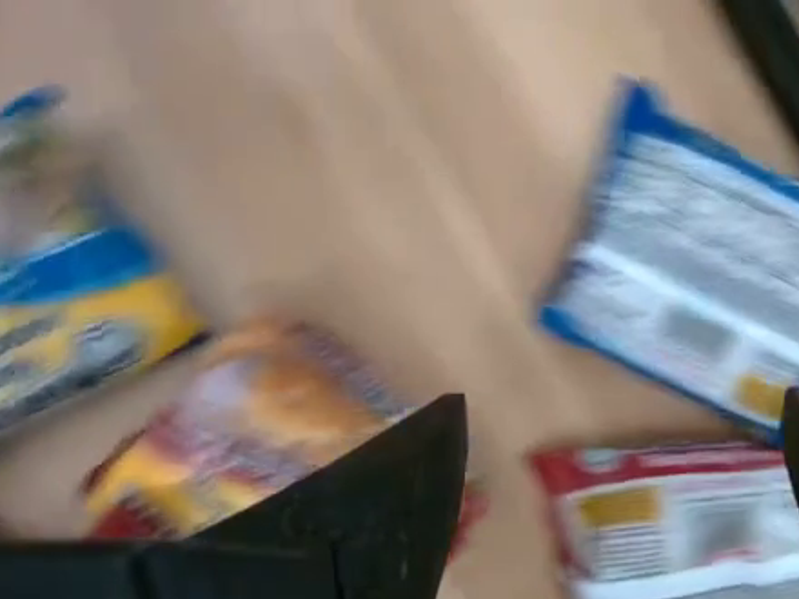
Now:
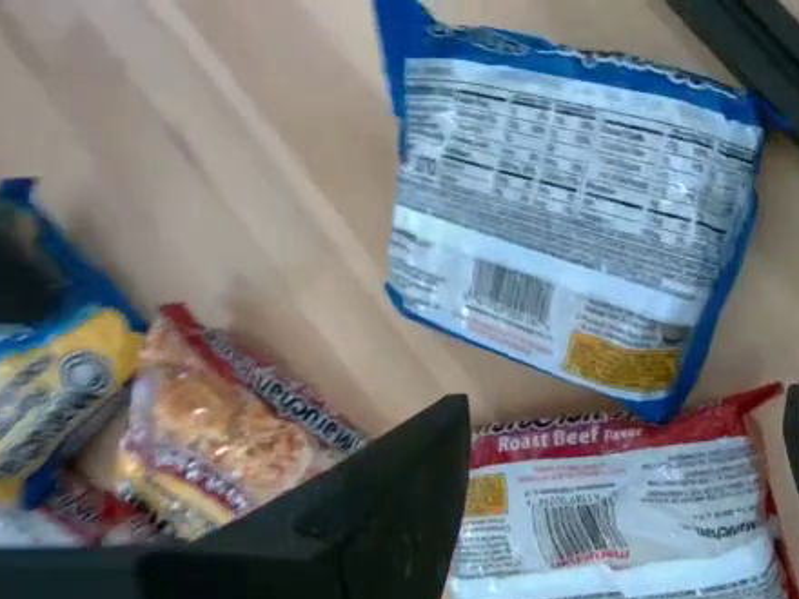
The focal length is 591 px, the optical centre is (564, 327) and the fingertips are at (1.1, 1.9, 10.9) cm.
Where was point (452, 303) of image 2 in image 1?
[640, 336]
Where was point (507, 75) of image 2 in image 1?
[718, 170]
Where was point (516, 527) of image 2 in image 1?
[667, 532]
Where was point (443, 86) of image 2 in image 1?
[661, 162]
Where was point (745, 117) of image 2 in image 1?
out of view
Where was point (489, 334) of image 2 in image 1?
[668, 367]
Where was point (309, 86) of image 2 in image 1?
[476, 111]
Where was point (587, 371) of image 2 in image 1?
[746, 405]
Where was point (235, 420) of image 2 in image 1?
[349, 427]
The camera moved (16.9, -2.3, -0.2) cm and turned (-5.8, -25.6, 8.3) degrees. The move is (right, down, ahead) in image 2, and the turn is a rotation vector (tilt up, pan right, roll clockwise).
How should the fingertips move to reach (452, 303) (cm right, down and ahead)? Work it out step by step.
In image 1: (640, 336)
Lens distortion: small
Without the rotation = (640, 336) rotated by (5.8, 25.6, -8.3) degrees = (943, 236)
Shift in x = 943 - 452 = 491 px
Pixels from centre = 943 - 564 = 379 px
Depth = (focal length * move right - pixels from centre * move ahead) / shift = (591 * 16.9 - 379 * (-0.2)) / 491 = (9987.9 - (-75.8)) / 491 = 10063.7 / 491 = 20.5 cm
Right of the camera = (x - centre x) * depth / focal length = (452 - 564) * 20.5 / 591 = -3.9 cm
Down from the camera = (y - centre y) * depth / focal length = (303 - 327) * 20.5 / 591 = -0.8 cm
Offset = (right, down, depth) - fingertips = (-3.9, -0.8, 20.5) - (1.1, 1.9, 10.9) = (-5.0, -2.7, 9.6) cm
Between the fingers? no
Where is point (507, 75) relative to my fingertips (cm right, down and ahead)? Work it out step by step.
In image 1: (718, 170)
Lens distortion: small
Without the rotation = (718, 170) rotated by (5.8, 25.6, -8.3) degrees = (1036, 2)
Shift in x = 1036 - 507 = 529 px
Pixels from centre = 1036 - 564 = 472 px
Depth = (focal length * move right - pixels from centre * move ahead) / shift = (591 * 16.9 - 472 * (-0.2)) / 529 = (9987.9 - (-94.4)) / 529 = 10082.3 / 529 = 19.1 cm
Right of the camera = (x - centre x) * depth / focal length = (507 - 564) * 19.1 / 591 = -1.8 cm
Down from the camera = (y - centre y) * depth / focal length = (75 - 327) * 19.1 / 591 = -8.1 cm
Offset = (right, down, depth) - fingertips = (-1.8, -8.1, 19.1) - (1.1, 1.9, 10.9) = (-2.9, -10.0, 8.2) cm
Between the fingers? no
